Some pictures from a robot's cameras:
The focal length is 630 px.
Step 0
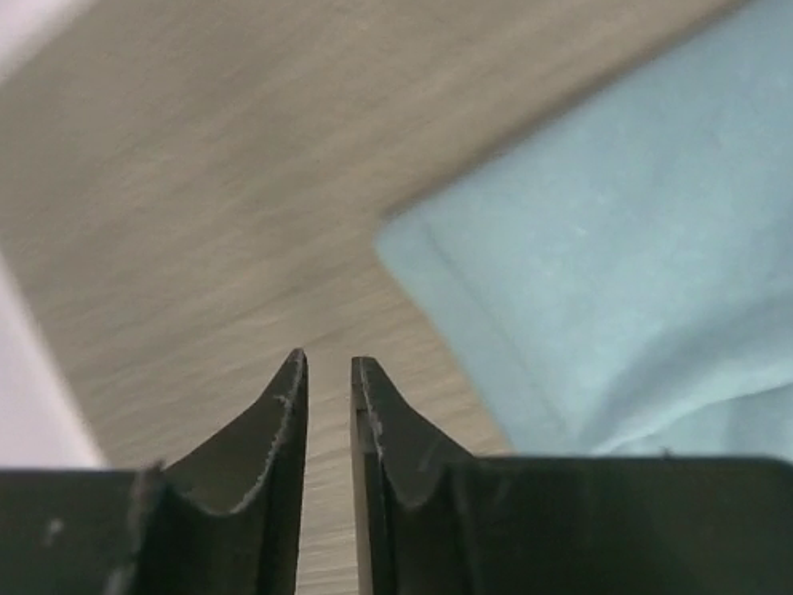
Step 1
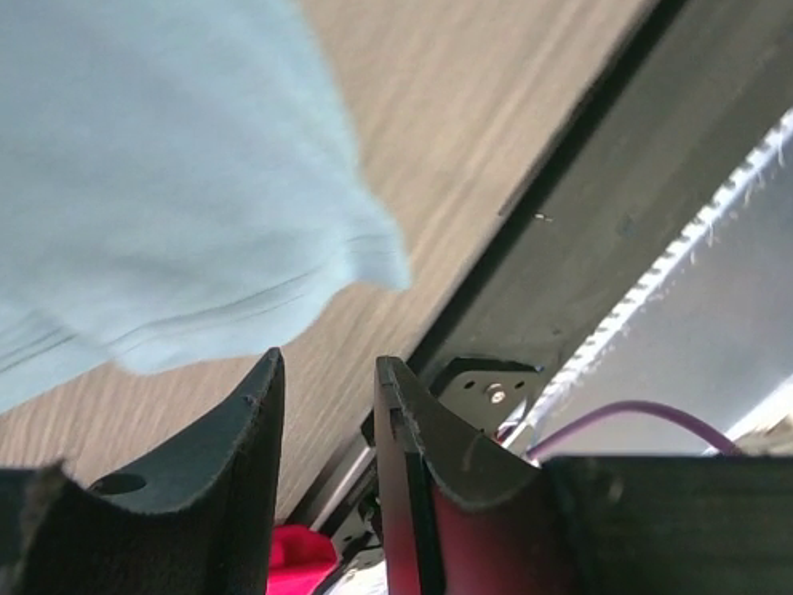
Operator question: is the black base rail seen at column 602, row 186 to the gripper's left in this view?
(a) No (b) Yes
a
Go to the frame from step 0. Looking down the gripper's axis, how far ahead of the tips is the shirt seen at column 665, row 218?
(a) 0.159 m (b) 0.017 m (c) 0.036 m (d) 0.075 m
d
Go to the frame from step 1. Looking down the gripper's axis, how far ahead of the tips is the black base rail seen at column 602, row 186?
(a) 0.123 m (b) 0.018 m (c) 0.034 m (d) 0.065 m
a
